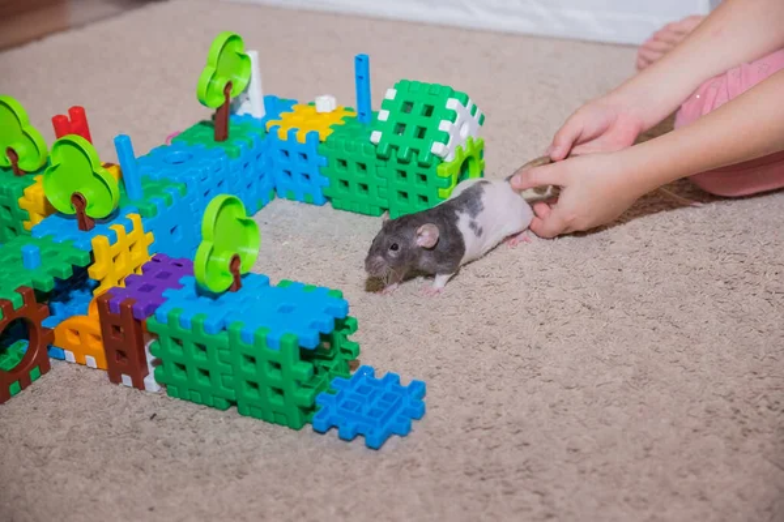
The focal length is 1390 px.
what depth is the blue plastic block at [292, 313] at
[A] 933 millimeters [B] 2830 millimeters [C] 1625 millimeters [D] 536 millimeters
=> A
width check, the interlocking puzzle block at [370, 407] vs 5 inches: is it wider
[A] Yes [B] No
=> B
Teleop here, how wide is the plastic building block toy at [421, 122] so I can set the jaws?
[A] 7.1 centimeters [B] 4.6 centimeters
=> A
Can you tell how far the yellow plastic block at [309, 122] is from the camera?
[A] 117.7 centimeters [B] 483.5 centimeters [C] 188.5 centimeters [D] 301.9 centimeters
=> A
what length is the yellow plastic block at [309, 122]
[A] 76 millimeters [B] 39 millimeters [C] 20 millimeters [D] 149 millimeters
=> A
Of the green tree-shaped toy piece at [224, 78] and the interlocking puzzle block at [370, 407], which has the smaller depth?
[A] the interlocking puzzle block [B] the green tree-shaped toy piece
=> A
